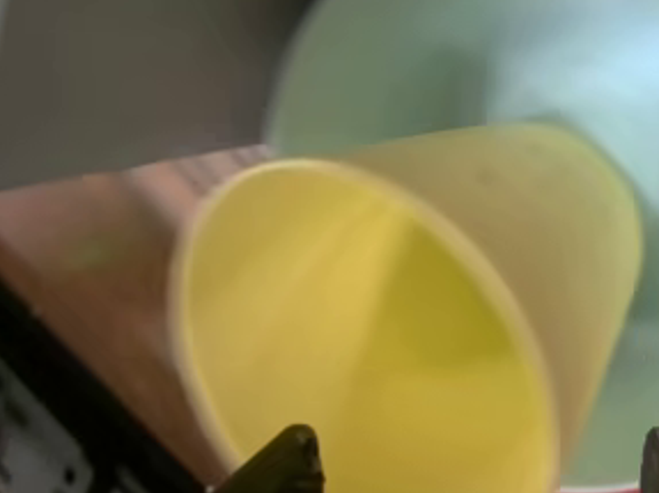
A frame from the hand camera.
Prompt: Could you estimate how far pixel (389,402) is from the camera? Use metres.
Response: 0.147 metres.

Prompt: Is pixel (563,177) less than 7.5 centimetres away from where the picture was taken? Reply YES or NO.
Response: NO.

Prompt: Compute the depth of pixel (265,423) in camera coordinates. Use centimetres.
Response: 14.1 centimetres.

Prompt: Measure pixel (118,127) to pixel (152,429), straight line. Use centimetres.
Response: 18.8 centimetres.

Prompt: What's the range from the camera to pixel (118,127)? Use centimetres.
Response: 17.3 centimetres.

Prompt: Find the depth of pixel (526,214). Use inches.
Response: 4.9 inches.

